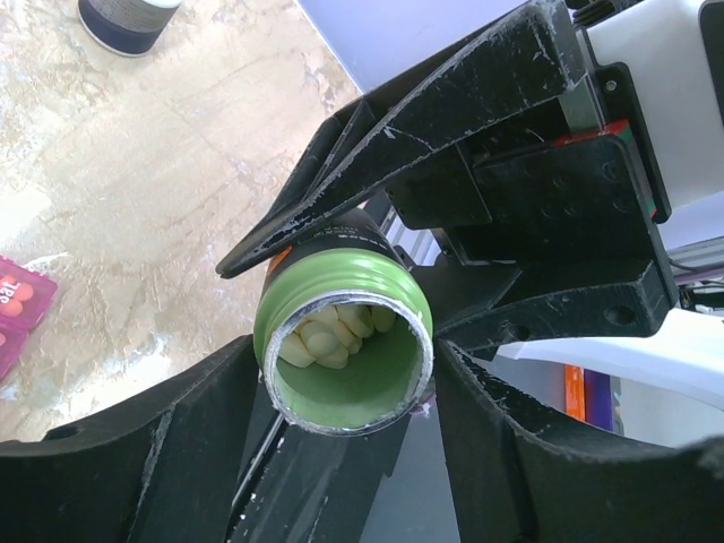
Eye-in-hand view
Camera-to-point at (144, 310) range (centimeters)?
29.4
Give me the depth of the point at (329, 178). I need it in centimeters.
13.2
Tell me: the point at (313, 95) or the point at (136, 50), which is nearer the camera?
point at (136, 50)
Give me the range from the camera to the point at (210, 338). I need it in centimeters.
32.4
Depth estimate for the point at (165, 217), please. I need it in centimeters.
31.9
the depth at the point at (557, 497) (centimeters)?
5.6
